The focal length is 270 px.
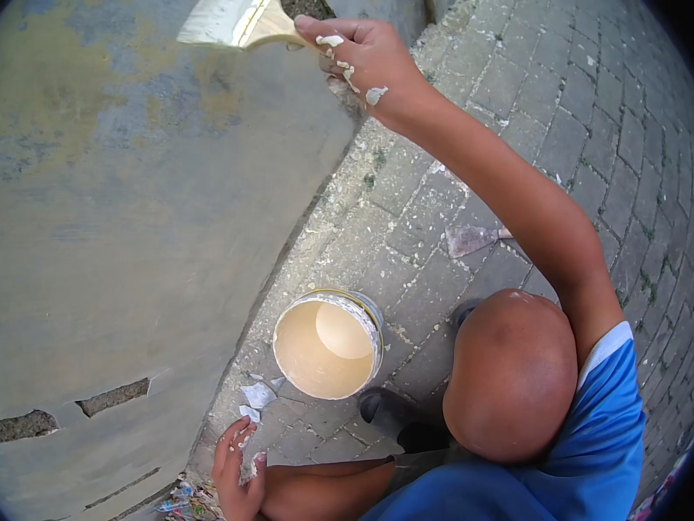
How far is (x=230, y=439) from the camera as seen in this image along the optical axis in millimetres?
254

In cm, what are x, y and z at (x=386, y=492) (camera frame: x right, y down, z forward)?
(7.1, 36.0, 29.7)

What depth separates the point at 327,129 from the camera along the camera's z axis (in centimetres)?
48.9

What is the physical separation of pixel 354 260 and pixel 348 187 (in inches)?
6.72

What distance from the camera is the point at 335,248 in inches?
25.08

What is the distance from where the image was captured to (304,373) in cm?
51.6

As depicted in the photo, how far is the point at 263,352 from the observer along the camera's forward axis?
695 millimetres

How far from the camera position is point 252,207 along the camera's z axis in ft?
1.442

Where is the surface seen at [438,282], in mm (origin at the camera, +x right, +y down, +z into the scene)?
(199, 48, 557)

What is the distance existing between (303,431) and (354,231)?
60.3 cm

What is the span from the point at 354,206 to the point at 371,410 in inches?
19.81

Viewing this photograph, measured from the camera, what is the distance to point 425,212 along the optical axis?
566mm

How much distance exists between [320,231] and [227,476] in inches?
21.23

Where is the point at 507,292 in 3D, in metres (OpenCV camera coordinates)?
(0.135, 0.027, 0.194)

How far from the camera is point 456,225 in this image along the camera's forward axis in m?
0.543

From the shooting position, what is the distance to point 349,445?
24.75 inches
